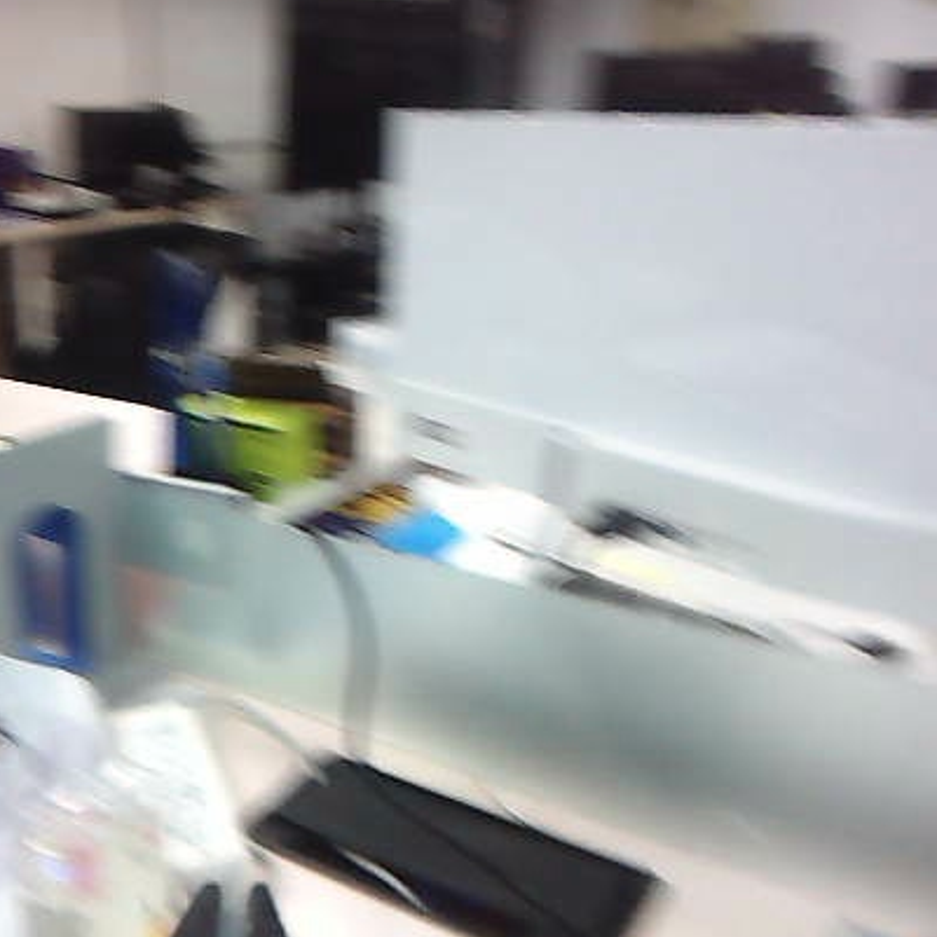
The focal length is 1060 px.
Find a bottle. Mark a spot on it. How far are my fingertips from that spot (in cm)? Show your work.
Where the fingertips would meet: at (232, 898), depth ~ 9.6 cm
Bottle: at (92, 879), depth ~ 42.9 cm
Ahead = object depth - fingertip depth = 42.9 - 9.6 = 33.3 cm
Right of the fingertips ~ -8.7 cm
Down from the fingertips ~ 12.2 cm
Distance = sqrt(ahead**2 + right**2 + down**2) = sqrt(33.3**2 + (-8.7)**2 + 12.2**2) = 36.5 cm
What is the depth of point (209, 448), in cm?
107.2
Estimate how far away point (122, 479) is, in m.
0.897
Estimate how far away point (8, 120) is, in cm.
415.4
